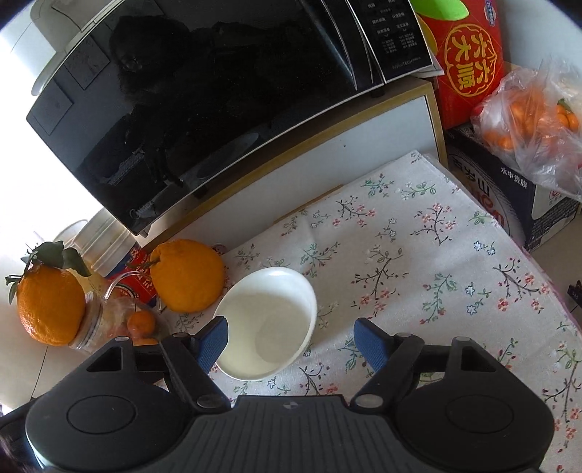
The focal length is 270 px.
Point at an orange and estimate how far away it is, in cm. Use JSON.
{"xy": [186, 271], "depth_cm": 29.9}
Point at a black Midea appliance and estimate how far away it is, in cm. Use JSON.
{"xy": [170, 91], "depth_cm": 22.0}
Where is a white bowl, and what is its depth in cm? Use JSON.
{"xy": [269, 309], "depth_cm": 28.5}
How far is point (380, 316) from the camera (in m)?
0.224
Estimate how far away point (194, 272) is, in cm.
30.2
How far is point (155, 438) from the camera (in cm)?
4.0
